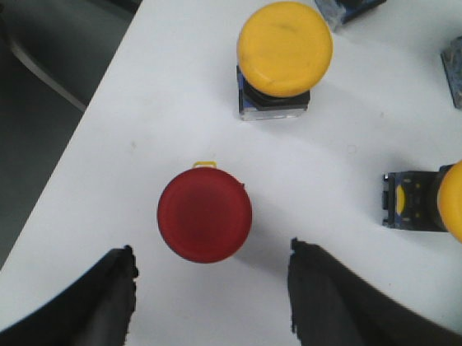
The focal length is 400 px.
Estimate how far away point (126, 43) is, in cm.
24.3
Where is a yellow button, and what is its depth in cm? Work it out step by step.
Location: (286, 41)
Edges: (237, 49), (332, 49)
Size in the image = 332 - 237 = 95 px
Real size: about 3.8 cm
Distance = focal length * real size / size in the image = 400 * 3.8 / 95 = 16.0 cm
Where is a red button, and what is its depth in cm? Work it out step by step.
Location: (205, 209)
Edges: (204, 167), (204, 262)
Size in the image = 262 - 167 = 95 px
Real size: about 3.7 cm
Distance = focal length * real size / size in the image = 400 * 3.7 / 95 = 15.6 cm
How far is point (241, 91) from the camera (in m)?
0.214
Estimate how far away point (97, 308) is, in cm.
8.7
